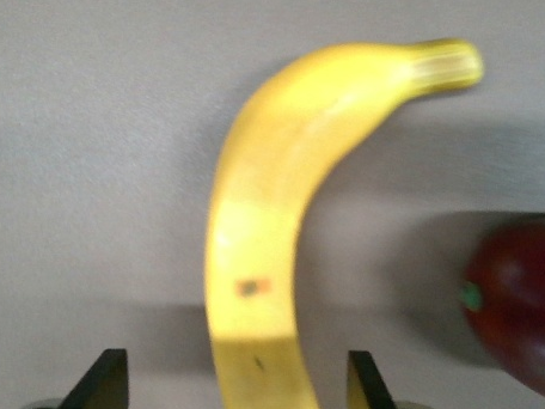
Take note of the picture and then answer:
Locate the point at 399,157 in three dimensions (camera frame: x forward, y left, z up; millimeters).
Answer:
(184, -50, 19)

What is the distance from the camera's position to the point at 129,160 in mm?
191

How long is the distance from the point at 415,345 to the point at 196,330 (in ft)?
0.302

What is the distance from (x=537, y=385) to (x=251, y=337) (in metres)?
0.093

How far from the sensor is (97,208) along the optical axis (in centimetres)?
19.5

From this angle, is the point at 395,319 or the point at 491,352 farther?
the point at 395,319

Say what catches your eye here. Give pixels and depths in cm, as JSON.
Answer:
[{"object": "banana", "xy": [263, 239], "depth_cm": 15.5}]

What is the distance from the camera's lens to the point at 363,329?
19.3 cm

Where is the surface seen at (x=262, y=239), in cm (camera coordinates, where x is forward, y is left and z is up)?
(15.5, 0.3, -1.2)

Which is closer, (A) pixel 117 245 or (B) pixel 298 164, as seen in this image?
(B) pixel 298 164

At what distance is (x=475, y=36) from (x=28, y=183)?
19.0cm

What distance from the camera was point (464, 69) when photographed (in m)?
0.162

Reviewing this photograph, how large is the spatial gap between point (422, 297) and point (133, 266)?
121 millimetres

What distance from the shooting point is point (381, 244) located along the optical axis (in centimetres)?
18.8

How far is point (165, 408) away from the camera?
20.3cm

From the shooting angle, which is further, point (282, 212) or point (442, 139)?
point (442, 139)

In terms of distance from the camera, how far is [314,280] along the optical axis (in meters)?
0.193

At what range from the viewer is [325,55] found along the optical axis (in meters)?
0.158
